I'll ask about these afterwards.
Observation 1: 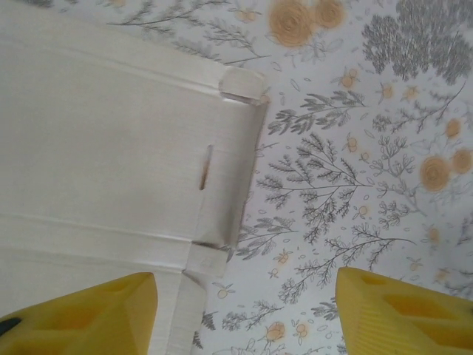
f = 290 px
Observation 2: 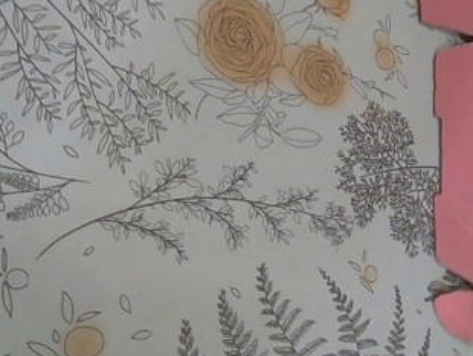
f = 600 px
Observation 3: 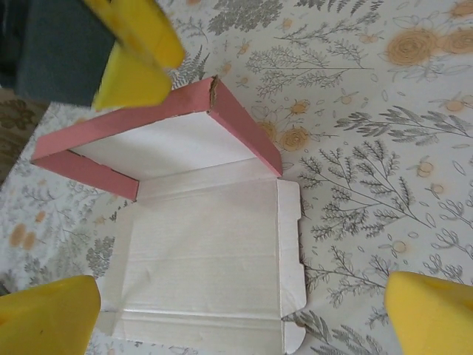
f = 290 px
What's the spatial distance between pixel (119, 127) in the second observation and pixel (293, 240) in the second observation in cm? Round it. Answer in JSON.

{"value_cm": 8}

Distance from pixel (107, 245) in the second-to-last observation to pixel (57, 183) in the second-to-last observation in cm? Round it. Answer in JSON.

{"value_cm": 3}

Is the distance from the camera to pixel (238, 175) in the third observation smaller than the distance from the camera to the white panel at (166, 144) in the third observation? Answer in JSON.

{"value": false}

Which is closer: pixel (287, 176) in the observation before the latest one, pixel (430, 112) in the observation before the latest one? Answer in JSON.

{"value": "pixel (287, 176) in the observation before the latest one"}

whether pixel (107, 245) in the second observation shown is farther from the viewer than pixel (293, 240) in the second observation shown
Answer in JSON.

{"value": false}

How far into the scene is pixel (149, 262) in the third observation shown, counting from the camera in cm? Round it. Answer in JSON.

{"value_cm": 32}

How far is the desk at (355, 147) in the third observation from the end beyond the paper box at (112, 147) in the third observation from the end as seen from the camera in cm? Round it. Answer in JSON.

{"value_cm": 5}

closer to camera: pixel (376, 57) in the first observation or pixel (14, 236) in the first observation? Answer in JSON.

{"value": "pixel (14, 236) in the first observation"}

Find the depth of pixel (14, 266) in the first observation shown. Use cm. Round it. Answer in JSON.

{"value_cm": 22}

